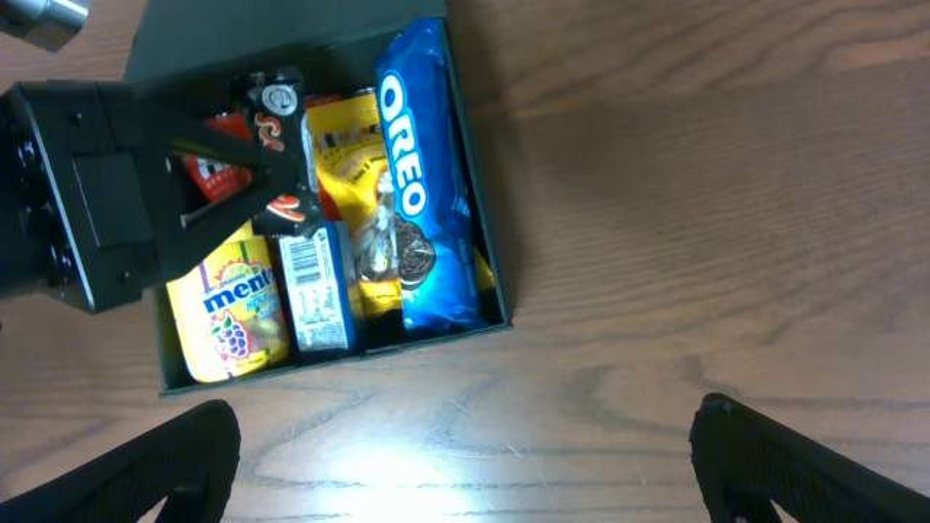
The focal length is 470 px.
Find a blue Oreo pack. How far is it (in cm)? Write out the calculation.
Pixel: (414, 106)
Opposite edges: (394, 180), (459, 172)
Span in pixels = sqrt((459 - 394)^2 + (180 - 172)^2) = 65 px
Real span: about 3.5 cm
Distance = focal length * real span / span in pixels = 470 * 3.5 / 65 = 25.3 cm
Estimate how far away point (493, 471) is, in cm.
31.1
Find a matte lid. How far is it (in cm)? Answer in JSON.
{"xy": [198, 34], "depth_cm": 28.4}
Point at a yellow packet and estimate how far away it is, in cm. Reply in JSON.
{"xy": [224, 297], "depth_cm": 24.6}
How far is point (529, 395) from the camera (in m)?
0.315
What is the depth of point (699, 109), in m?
0.325
